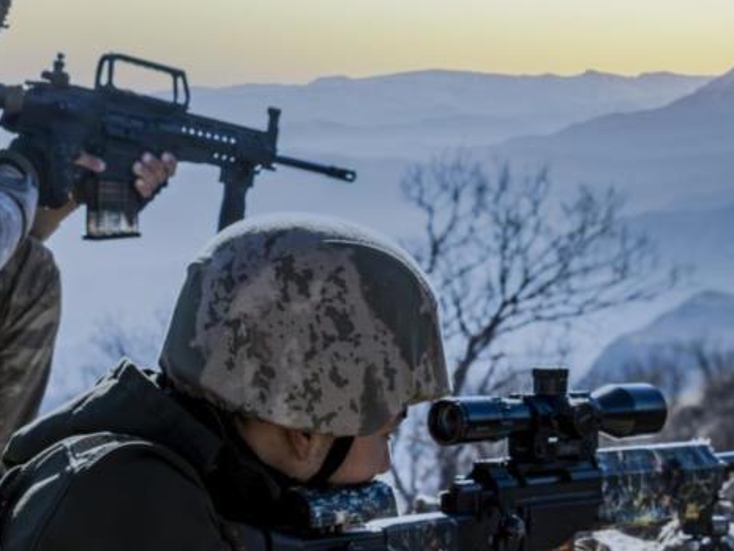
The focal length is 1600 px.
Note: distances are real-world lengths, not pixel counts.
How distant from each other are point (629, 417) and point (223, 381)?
138 cm

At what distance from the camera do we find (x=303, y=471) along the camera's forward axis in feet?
10.8

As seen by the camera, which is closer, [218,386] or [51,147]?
[218,386]

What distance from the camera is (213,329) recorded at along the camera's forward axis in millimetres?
3167

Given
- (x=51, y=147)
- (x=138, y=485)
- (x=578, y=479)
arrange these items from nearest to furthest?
1. (x=138, y=485)
2. (x=578, y=479)
3. (x=51, y=147)

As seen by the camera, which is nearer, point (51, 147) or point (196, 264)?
point (196, 264)

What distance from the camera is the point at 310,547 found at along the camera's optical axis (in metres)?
3.18

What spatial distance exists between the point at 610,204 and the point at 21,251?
546 inches

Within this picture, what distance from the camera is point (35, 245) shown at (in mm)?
5693

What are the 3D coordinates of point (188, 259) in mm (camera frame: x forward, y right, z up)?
(3346, -374, 33)

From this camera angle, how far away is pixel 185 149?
6.83m

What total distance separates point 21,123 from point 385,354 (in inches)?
124

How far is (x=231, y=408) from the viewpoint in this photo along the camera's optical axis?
3159 mm

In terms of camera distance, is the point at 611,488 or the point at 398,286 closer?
the point at 398,286

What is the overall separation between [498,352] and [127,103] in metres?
9.51

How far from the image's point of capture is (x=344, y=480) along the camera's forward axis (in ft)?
11.0

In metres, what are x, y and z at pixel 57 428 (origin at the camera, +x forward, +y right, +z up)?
(3.07, -0.59, -0.29)

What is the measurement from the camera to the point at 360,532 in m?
3.33

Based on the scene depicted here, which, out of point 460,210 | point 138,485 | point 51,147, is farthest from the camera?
point 460,210

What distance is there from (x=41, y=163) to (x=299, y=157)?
1.87 metres

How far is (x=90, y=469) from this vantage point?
109 inches

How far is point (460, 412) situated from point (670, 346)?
48.0m

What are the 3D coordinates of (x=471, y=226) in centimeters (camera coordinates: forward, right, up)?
(1718, 112, 53)
